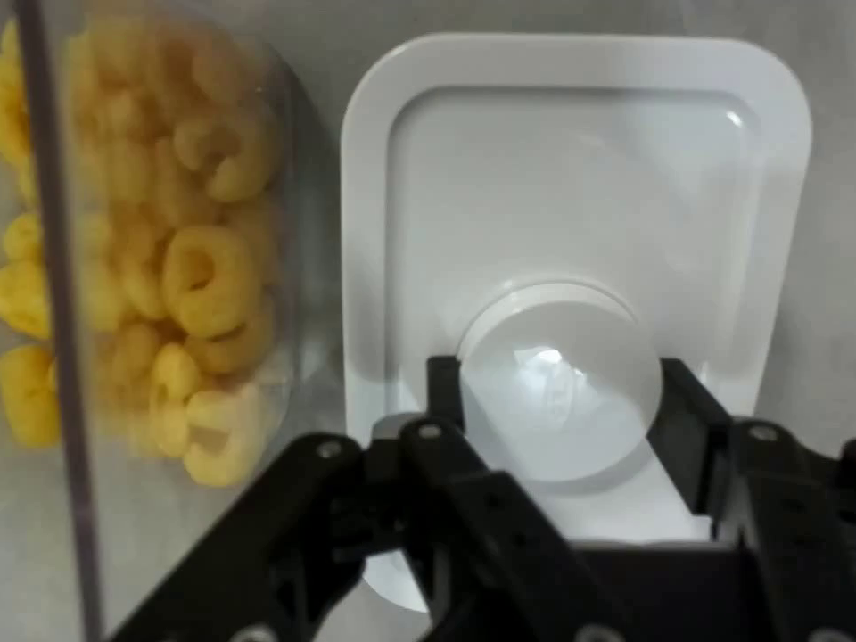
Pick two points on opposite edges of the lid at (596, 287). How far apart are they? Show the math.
True size ≈ 11.6 cm
Edges: (344, 279), (778, 294)
Size in pixels = √((778 - 344)² + (294 - 279)²) = 434 px
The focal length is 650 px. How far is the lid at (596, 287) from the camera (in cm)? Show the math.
Depth = focal length · true size / size in pixels = 650 · 11.6 / 434 = 17.4 cm
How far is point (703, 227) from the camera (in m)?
0.170
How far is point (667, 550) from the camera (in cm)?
9.6
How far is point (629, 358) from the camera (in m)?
0.157
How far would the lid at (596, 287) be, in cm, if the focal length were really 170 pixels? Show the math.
Depth = focal length · true size / size in pixels = 170 · 11.6 / 434 = 4.5 cm
